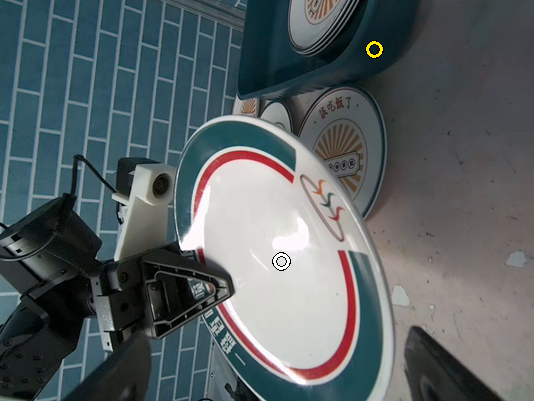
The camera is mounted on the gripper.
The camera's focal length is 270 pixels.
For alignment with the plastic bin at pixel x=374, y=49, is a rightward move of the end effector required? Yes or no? Yes.
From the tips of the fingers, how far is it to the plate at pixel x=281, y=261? About 6.8 cm.
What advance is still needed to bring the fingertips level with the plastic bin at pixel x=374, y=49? 21.7 cm or so.
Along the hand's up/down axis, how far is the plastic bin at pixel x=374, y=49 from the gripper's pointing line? Go 7.9 cm up.
